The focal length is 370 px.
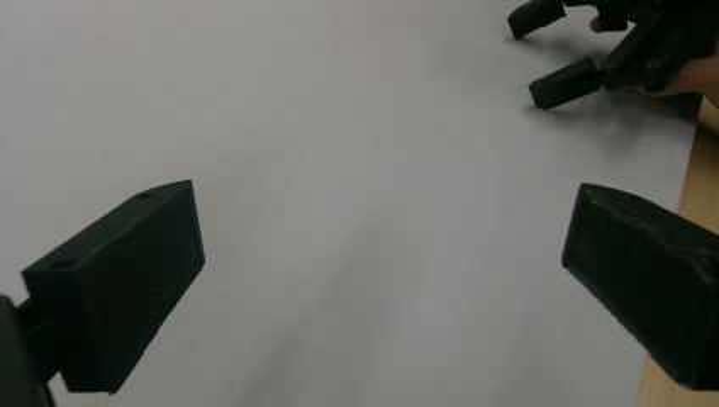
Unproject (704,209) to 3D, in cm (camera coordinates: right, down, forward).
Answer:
(22.5, 0.4, 23.6)

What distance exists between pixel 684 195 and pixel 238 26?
0.337 meters

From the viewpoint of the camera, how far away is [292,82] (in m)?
0.250

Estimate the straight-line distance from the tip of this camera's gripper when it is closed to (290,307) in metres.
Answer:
0.078

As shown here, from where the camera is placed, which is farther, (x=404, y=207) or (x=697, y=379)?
(x=404, y=207)

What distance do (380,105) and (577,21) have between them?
246 mm

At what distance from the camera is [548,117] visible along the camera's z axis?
10.26 inches

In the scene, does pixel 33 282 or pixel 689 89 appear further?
pixel 689 89

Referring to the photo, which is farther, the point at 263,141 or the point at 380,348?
the point at 263,141

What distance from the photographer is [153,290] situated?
0.073m

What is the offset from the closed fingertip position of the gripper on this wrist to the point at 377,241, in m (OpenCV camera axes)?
(-0.001, 0.013, 0.075)

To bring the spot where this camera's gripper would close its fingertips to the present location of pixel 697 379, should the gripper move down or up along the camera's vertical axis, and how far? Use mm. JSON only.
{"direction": "down", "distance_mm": 22}

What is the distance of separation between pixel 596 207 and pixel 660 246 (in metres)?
0.016

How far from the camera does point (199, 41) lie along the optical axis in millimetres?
264

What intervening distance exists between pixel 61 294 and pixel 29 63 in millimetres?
261

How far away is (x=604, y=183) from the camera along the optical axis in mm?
231

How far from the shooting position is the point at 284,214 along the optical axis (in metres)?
0.191

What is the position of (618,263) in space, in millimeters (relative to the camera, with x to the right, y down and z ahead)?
(53, 12, 74)

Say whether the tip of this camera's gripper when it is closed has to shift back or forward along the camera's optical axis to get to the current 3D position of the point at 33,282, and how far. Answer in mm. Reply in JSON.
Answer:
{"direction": "back", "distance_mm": 57}

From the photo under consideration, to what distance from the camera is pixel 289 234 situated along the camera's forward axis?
185 millimetres

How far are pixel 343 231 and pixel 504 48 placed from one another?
22.8 centimetres

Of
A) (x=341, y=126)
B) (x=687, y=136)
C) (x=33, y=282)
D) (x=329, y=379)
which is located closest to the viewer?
(x=33, y=282)

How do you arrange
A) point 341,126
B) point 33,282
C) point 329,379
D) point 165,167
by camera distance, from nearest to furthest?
point 33,282 < point 329,379 < point 165,167 < point 341,126

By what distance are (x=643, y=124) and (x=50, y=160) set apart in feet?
1.267

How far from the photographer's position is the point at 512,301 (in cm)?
17.9

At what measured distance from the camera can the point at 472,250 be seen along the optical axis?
0.627ft

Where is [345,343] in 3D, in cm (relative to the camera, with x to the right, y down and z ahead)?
(-0.5, 6.1, 15.9)
